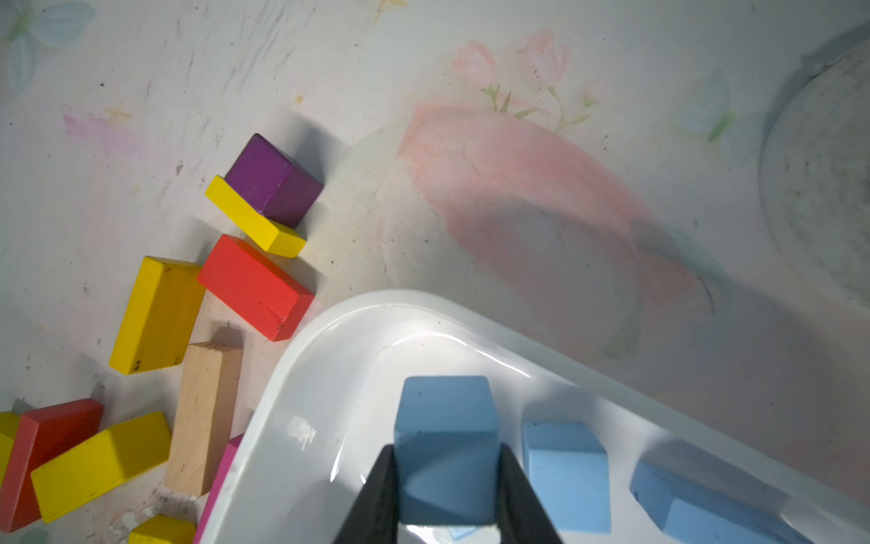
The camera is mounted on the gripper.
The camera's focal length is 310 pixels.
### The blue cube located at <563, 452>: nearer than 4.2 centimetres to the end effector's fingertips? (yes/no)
no

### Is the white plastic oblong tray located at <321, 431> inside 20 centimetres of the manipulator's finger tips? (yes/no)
yes

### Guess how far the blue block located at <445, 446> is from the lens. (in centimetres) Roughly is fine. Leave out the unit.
8

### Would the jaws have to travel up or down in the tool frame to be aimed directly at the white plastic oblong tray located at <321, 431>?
down

